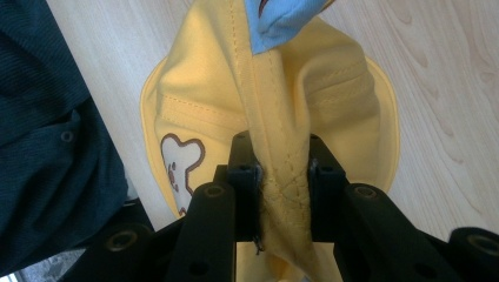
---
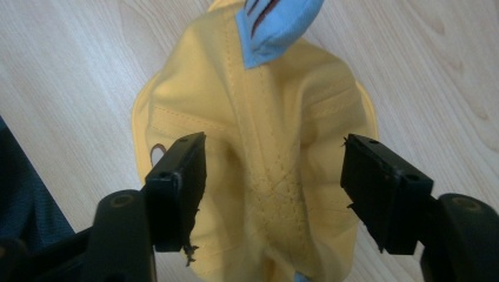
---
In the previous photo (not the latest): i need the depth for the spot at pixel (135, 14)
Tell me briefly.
0.272 metres, roughly.
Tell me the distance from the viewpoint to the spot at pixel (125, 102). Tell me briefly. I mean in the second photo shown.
About 0.207 metres from the camera.
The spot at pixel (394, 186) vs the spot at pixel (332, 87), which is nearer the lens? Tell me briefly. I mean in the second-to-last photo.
Closer: the spot at pixel (332, 87)
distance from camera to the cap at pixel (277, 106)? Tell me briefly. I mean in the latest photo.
It's 0.086 metres away.
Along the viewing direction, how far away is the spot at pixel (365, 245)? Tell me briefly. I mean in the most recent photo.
That's 0.223 metres.
